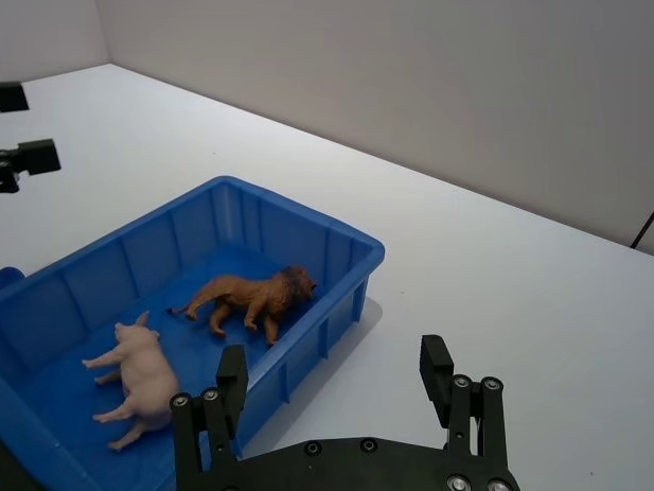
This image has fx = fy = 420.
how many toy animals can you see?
There are two toy animals.
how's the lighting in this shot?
a bit dim, soft shadows
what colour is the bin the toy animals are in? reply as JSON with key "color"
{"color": "blue"}
How much further from the lens than the lion at (248, 296) is the spot at (287, 257) (cm)? Digits only.
5.9
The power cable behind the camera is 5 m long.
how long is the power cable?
The power cable is 5 m long.
